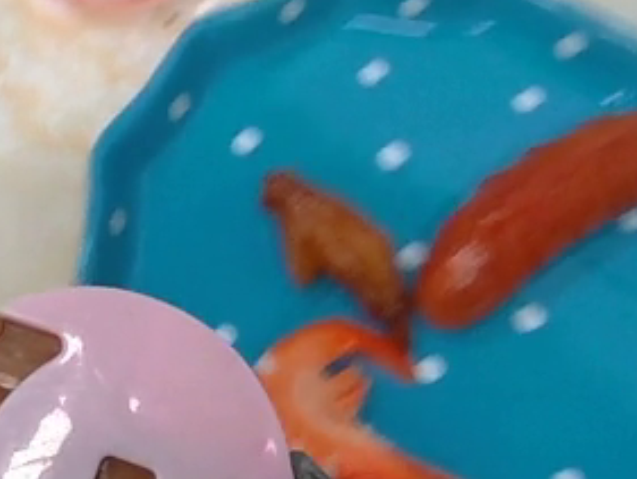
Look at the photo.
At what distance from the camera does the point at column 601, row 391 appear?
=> 11.7 inches
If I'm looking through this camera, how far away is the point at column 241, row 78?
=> 12.6 inches
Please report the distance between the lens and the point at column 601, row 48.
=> 12.9 inches
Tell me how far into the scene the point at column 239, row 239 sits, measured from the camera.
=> 11.9 inches
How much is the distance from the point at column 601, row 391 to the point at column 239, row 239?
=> 4.5 inches
